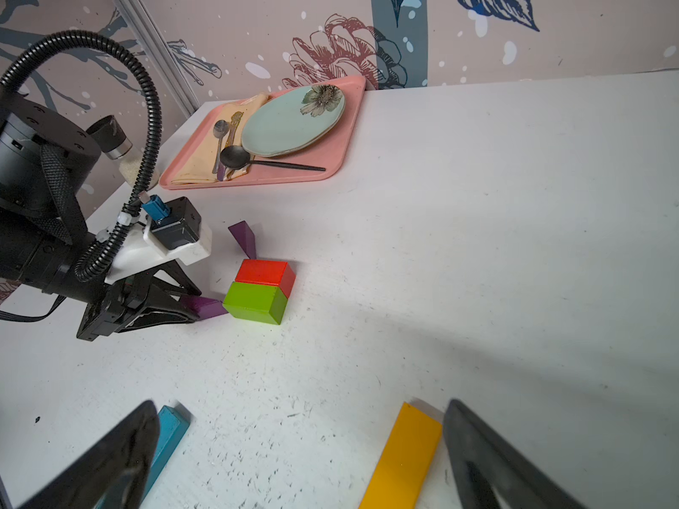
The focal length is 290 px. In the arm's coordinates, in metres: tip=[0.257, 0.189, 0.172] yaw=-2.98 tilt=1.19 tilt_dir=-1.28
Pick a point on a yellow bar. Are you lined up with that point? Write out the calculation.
Yellow bar: at (395, 485)
Where the gripper would land if it went straight down: (367, 471)
Offset right in the image ≈ 0.019 m
Offset up in the image ≈ -0.009 m
Image right, in the arm's axes = (cos(yaw), sin(yaw)) = (cos(-2.98), sin(-2.98)) = (-0.987, -0.161)
Image up, in the arm's axes = (-sin(yaw), cos(yaw)) = (0.161, -0.987)
Move = offset right · image right + offset up · image up = 0.019 · (-0.987, -0.161) + (-0.009) · (0.161, -0.987) = (-0.020, 0.006) m
Goal = tip + move = (0.257, 0.189) + (-0.020, 0.006) = (0.237, 0.195) m
Distance to move = √((-0.020)² + 0.006²) = 0.021 m
Lined up (within 0.02 m)? 0.021 ≥ 0.02, so no
